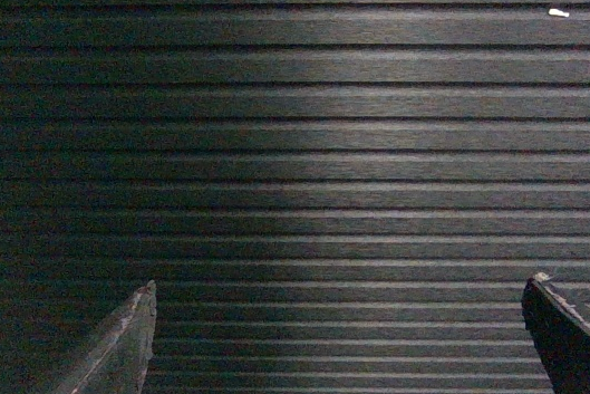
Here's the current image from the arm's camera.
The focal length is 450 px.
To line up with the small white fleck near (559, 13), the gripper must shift right.
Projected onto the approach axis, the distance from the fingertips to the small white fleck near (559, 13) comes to 20 cm.
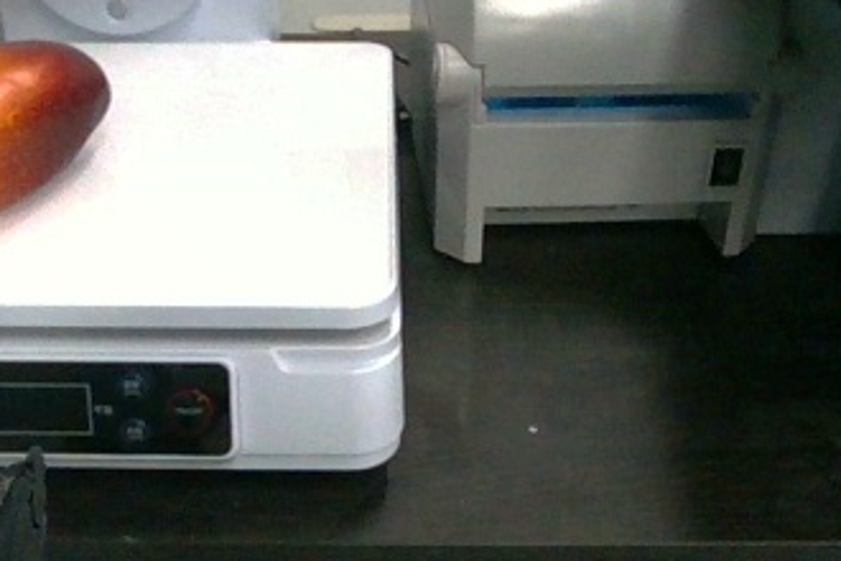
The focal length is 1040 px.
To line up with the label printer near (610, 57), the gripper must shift right.
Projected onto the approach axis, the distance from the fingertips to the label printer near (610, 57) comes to 41 cm.
